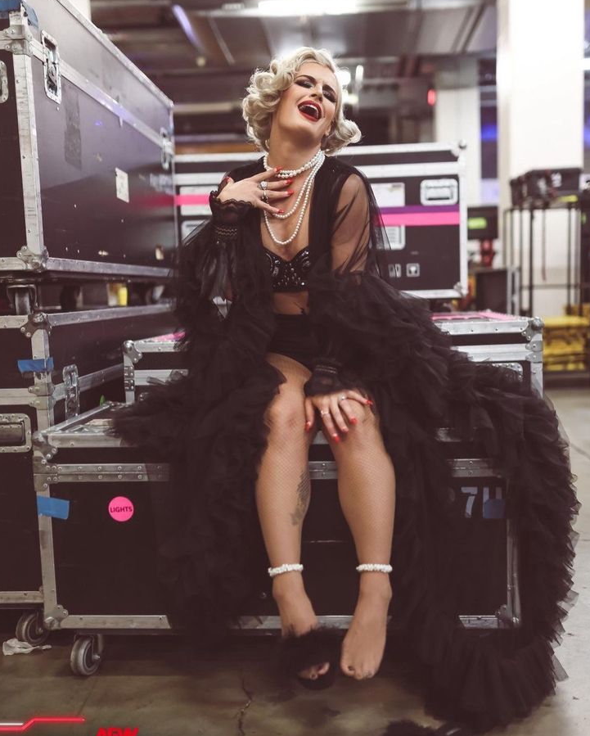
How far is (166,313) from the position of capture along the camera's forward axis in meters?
3.17

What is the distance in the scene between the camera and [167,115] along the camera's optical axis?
3.24 meters

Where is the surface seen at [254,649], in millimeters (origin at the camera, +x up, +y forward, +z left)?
(-741, 1810, 105)

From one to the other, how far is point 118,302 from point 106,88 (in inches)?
129

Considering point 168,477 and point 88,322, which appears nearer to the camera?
point 168,477

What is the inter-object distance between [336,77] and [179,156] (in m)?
1.61

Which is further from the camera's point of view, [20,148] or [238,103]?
[238,103]

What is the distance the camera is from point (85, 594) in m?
1.70

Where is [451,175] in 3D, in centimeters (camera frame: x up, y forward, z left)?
(84, 300, -68)

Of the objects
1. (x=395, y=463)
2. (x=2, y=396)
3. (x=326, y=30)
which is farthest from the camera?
(x=326, y=30)

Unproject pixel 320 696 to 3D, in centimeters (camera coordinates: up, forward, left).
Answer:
(-76, 158, -6)

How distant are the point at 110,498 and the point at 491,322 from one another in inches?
54.2

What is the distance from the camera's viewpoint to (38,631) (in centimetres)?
186

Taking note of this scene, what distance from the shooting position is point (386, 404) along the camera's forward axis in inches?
61.7

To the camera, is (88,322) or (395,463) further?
(88,322)

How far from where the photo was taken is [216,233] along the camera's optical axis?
5.68ft

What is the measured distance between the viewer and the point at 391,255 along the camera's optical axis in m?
3.00

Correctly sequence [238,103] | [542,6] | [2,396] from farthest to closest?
[238,103]
[542,6]
[2,396]

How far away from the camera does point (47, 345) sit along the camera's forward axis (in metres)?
1.83

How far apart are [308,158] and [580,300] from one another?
192 inches

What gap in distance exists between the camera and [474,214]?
7.24 meters

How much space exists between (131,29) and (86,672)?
25.1ft

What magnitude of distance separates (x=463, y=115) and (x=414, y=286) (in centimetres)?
810
